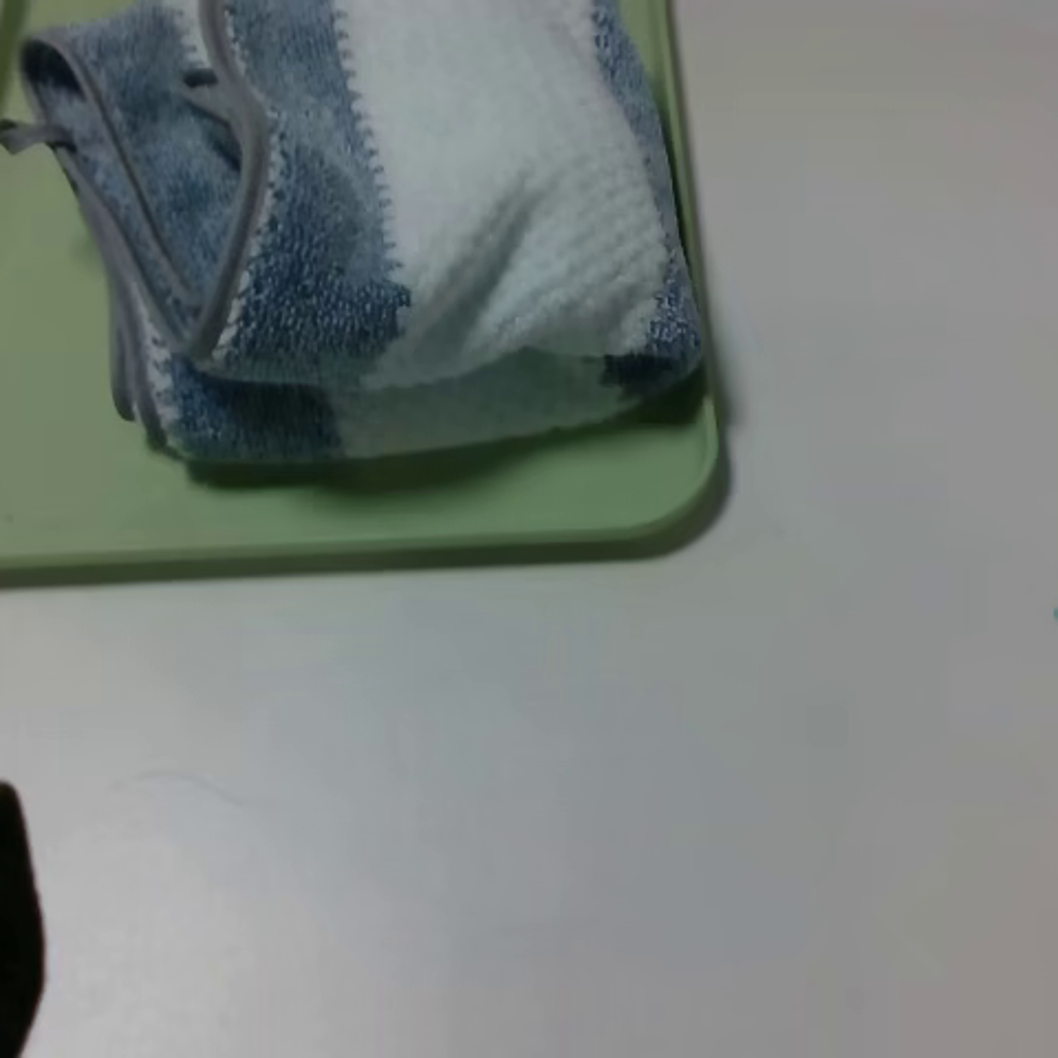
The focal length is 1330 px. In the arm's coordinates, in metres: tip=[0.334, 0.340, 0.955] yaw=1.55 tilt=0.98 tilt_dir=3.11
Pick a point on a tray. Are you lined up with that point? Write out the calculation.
Tray: at (12, 479)
Where the gripper would land if it went straight down: below the picture
Error right in the picture ≈ -0.162 m
Error up in the picture ≈ 0.201 m
Picture right, in the arm's axes = (cos(yaw), sin(yaw)) = (cos(1.55), sin(1.55)) = (0.021, 1.000)
Picture up, in the arm's axes = (-sin(yaw), cos(yaw)) = (-1.000, 0.021)
Move = error right × picture right + error up × picture up = -0.162 × (0.021, 1.000) + 0.201 × (-1.000, 0.021) = (-0.204, -0.158) m
Target = tip + move = (0.334, 0.340) + (-0.204, -0.158) = (0.130, 0.182) m
Distance to move = √((-0.204)² + (-0.158)²) = 0.258 m
Lined up (within 0.02 m)? 0.258 ≥ 0.02, so no
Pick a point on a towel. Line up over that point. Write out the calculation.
Towel: at (380, 221)
Where the gripper would land if it went straight down: below the picture
Error right in the picture ≈ -0.044 m
Error up in the picture ≈ 0.235 m
Picture right, in the arm's axes = (cos(yaw), sin(yaw)) = (cos(1.55), sin(1.55)) = (0.021, 1.000)
Picture up, in the arm's axes = (-sin(yaw), cos(yaw)) = (-1.000, 0.021)
Move = error right × picture right + error up × picture up = -0.044 × (0.021, 1.000) + 0.235 × (-1.000, 0.021) = (-0.236, -0.039) m
Target = tip + move = (0.334, 0.340) + (-0.236, -0.039) = (0.098, 0.301) m
Distance to move = √((-0.236)² + (-0.039)²) = 0.239 m
Already lined up (within 0.02 m)? 0.239 ≥ 0.02, so no
